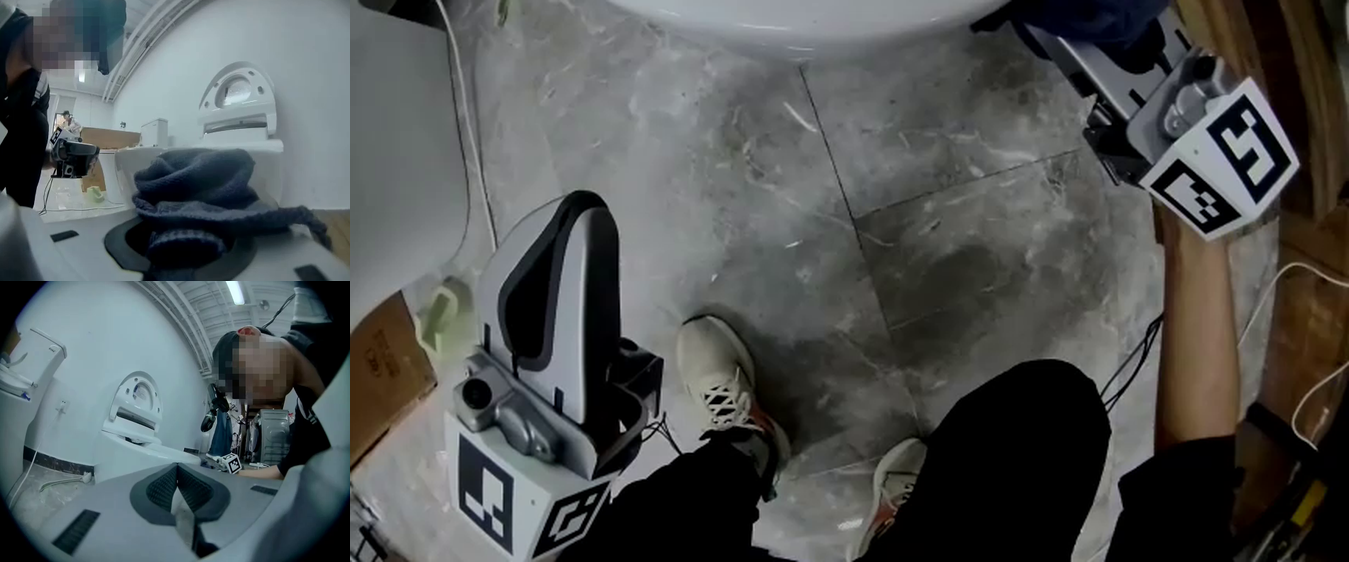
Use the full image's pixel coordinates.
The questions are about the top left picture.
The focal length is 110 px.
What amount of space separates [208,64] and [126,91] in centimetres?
254.6

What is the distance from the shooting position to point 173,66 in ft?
4.063

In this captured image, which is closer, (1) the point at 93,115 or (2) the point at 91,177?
(2) the point at 91,177

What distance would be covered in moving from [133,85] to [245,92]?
7.916ft

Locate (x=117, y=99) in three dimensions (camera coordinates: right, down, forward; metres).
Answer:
(-1.954, -1.400, 3.387)

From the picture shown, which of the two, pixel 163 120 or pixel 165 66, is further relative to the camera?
pixel 165 66

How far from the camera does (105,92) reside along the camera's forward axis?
3.350m

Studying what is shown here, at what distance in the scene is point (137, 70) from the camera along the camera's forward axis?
2239mm

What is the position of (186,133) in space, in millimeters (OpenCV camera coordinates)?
(100, -64, 948)

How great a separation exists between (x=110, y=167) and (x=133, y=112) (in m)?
1.538

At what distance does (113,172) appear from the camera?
0.706m

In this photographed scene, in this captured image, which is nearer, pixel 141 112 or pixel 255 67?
pixel 255 67

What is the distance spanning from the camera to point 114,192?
70.5 centimetres

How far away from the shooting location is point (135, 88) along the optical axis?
2175 mm

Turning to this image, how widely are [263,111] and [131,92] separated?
2572 millimetres

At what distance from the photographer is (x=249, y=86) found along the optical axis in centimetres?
49.9

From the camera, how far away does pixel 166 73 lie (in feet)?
4.392

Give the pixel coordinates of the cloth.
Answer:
[197,186]
